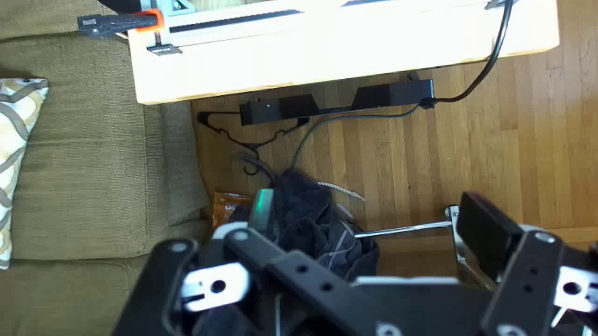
Operator: Determine whether the couch located at <88, 154> or the spot at <471, 240> is closer to the camera.
Robot: the spot at <471, 240>
Operator: For this image, determine the depth of the spot at <579, 46>. Roughly is fine.
Robot: 1.16 m
Operator: I need to know if the spot at <411, 68> is closer than 0.23 m to the camera. True or false?
Robot: false
Operator: How far from the spot at <471, 240> is the spot at <411, 68>? Roughly is fine.
Robot: 0.40 m
Operator: Depth to the spot at <498, 133>, please. Roughly is fine.
Robot: 1.21 m
Operator: Where along the depth axis is the spot at <474, 267>, counting from the camera? Roughly is fine.
Robot: 1.08 m
